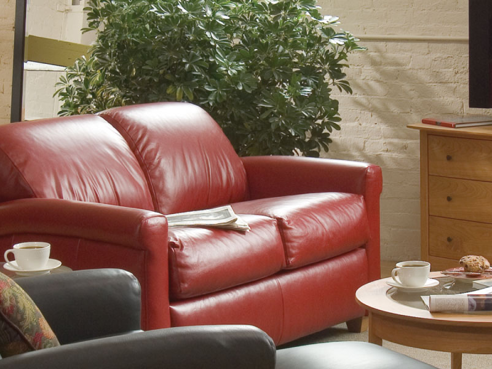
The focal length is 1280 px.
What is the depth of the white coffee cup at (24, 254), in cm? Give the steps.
Edge pixels: (4, 255), (50, 255)
True span ~ 10.4 cm
Apparent span = 50 - 4 = 46 px
Depth = focal length * true span / apparent span = 1280 * 10.4 / 46 = 289.4 cm
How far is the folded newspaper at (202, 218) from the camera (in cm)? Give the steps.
Edge pixels: (166, 220), (249, 225)
True span ~ 24.4 cm
Apparent span = sqrt((249 - 166)**2 + (225 - 220)**2) = 83 px
Depth = focal length * true span / apparent span = 1280 * 24.4 / 83 = 376.3 cm
